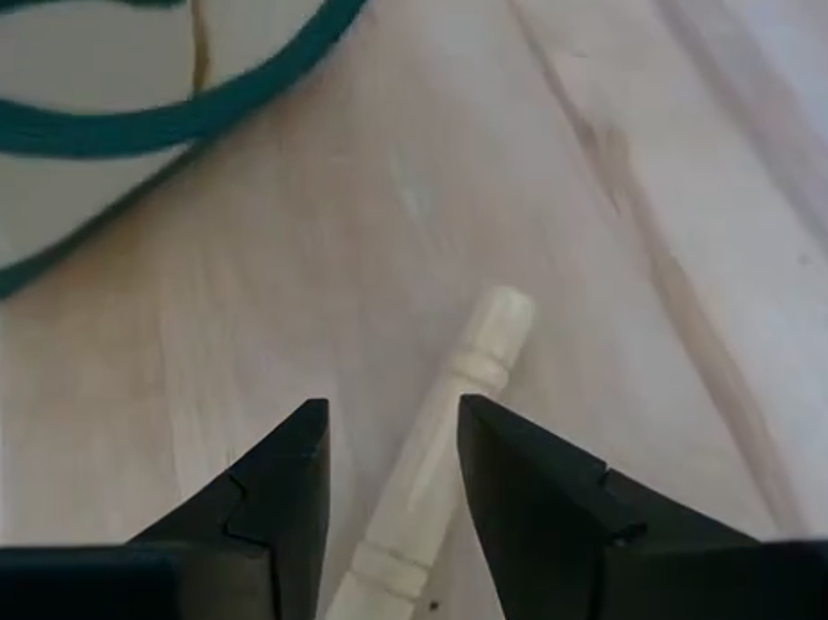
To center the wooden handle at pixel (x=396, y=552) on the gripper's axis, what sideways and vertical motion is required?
The gripper should go 0.4 centimeters right and 4.1 centimeters down.
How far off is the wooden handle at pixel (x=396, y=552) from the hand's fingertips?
4.2 centimeters away.
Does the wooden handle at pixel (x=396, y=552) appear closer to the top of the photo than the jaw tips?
No.
